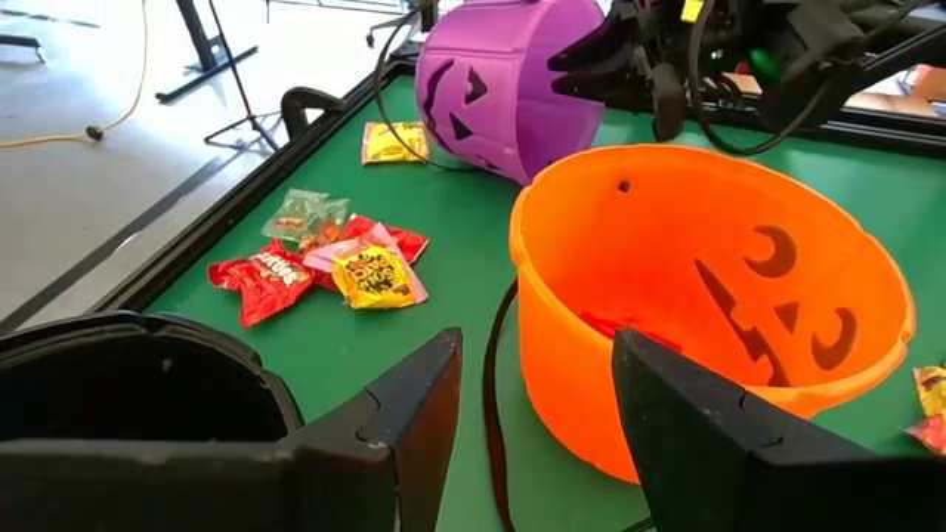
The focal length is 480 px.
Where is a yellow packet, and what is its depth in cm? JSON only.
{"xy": [382, 148], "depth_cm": 52.3}
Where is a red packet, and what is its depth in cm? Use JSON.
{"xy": [271, 278], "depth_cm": 37.1}
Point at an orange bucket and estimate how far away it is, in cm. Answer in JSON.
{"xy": [677, 244], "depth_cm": 30.8}
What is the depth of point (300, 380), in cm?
32.7
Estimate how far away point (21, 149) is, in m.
2.107
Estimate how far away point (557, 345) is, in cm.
19.8
